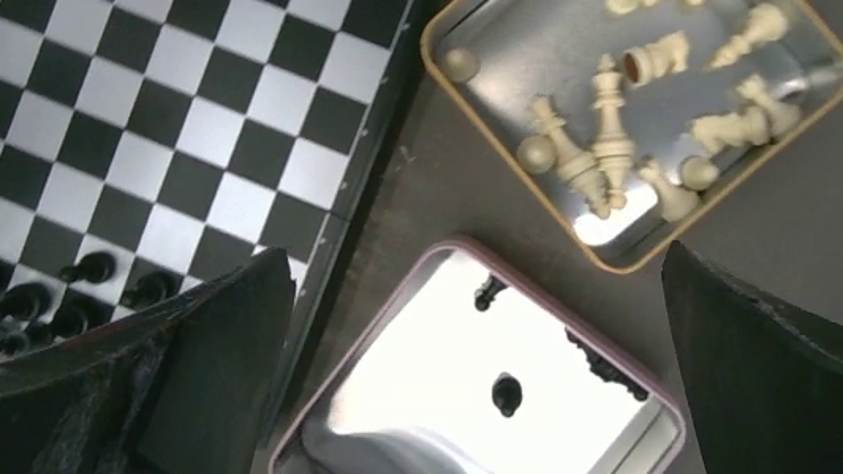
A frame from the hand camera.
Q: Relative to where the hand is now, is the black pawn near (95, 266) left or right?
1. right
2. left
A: 2. left
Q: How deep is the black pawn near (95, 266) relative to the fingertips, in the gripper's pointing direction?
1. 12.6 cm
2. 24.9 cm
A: 1. 12.6 cm
